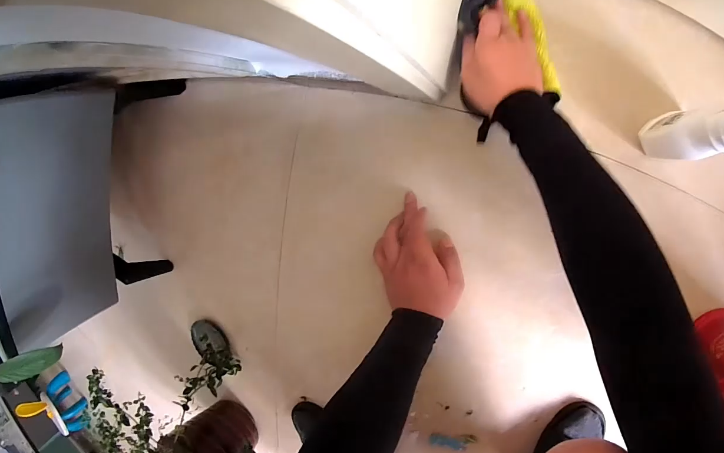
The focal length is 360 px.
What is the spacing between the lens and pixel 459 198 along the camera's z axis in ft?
1.507

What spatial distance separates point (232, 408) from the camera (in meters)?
0.679

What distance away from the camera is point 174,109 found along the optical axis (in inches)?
23.44

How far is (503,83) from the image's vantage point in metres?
0.338

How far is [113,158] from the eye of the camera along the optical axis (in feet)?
2.243

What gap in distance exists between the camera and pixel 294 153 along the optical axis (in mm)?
528

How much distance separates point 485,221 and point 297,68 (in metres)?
0.300

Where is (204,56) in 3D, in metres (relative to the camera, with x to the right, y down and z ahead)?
(-0.161, -0.171, 0.308)

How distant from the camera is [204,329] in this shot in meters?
0.659

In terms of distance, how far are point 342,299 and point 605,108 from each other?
466 millimetres

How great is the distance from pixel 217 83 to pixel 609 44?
583 mm

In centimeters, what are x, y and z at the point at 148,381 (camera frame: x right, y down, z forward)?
(-59.1, 37.9, 78.4)

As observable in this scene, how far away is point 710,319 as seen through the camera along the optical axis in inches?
12.58

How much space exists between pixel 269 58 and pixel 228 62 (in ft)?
0.178

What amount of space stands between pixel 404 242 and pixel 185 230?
0.438 metres

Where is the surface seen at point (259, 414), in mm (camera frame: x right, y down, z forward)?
(-232, 387, 677)

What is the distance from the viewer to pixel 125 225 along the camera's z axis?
717 mm
